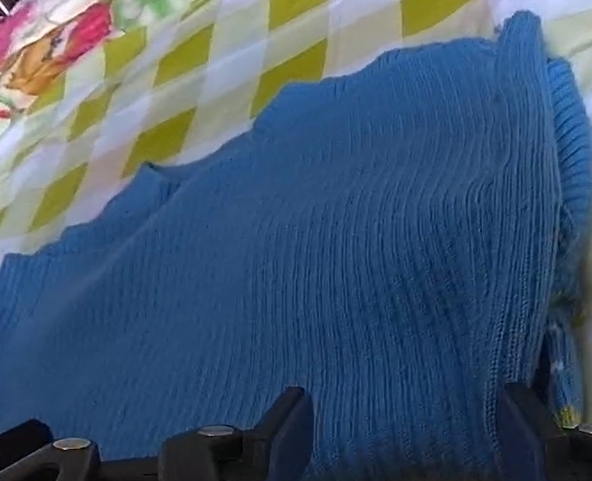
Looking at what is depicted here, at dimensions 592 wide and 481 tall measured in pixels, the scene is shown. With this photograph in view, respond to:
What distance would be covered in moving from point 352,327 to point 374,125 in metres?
0.110

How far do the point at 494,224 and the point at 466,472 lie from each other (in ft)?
0.239

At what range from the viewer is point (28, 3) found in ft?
4.454

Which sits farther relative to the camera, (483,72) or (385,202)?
(483,72)

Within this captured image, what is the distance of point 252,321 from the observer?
24.0cm

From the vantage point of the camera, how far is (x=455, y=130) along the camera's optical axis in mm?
246

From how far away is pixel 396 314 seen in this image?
0.667 feet

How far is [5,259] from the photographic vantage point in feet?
1.399

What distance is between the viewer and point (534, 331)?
168mm

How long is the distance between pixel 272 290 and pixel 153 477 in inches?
6.04

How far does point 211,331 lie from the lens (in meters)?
0.252

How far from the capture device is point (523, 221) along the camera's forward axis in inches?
7.27

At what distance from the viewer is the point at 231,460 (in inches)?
3.81

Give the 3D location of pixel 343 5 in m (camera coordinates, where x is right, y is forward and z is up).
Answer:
(0.030, 0.449, 0.166)

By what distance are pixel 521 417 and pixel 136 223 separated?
0.994 ft

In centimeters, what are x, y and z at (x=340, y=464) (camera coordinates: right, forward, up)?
(1.2, 19.4, -6.8)

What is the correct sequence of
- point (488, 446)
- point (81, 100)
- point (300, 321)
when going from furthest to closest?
1. point (81, 100)
2. point (300, 321)
3. point (488, 446)

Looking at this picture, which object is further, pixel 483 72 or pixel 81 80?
pixel 81 80

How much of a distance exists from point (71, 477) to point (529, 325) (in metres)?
0.129

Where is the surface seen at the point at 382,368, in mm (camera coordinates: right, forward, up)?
(26, 198, -39)

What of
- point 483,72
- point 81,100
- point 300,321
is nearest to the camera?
point 300,321

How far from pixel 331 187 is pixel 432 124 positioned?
0.157 ft

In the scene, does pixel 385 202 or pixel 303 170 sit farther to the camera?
pixel 303 170
